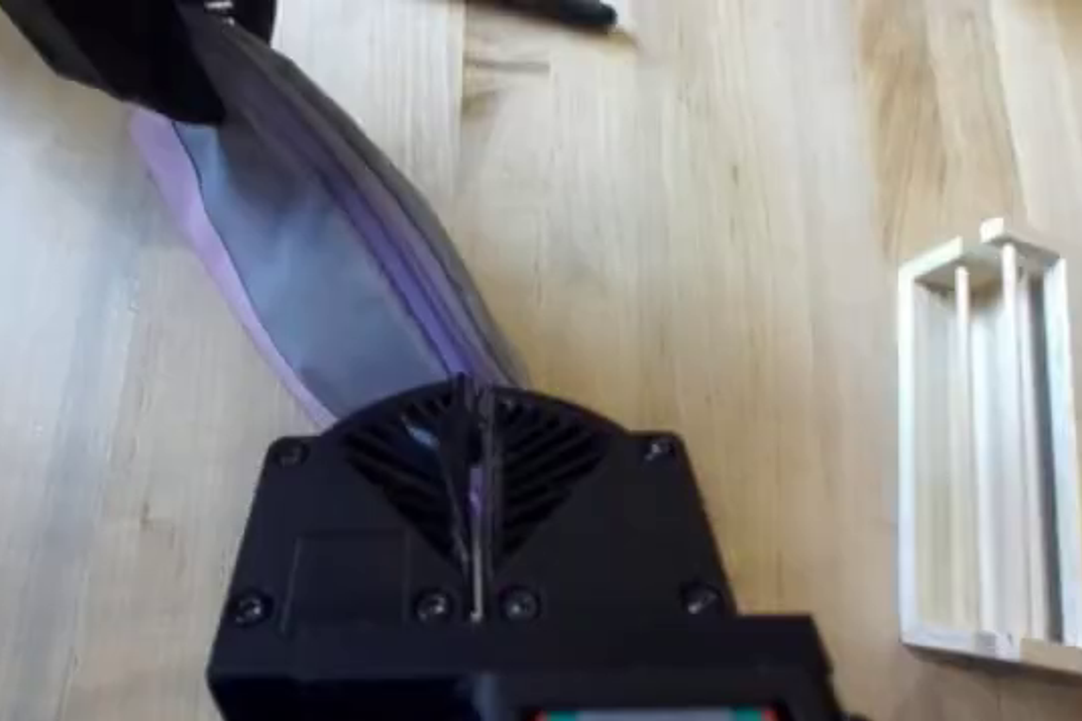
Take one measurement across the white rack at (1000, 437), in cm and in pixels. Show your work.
Actual span: about 18.3 cm
Edge pixels: (966, 241), (1001, 659)
Span in pixels = sqrt((1001 - 966)^2 + (659 - 241)^2) = 419 px
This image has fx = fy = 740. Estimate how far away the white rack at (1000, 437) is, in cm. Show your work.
Depth = focal length * actual span / span in pixels = 740 * 18.3 / 419 = 32.3 cm
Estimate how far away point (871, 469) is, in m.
0.359
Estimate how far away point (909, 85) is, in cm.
42.9
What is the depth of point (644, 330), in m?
0.357
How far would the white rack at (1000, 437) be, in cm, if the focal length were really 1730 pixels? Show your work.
Depth = focal length * actual span / span in pixels = 1730 * 18.3 / 419 = 75.6 cm
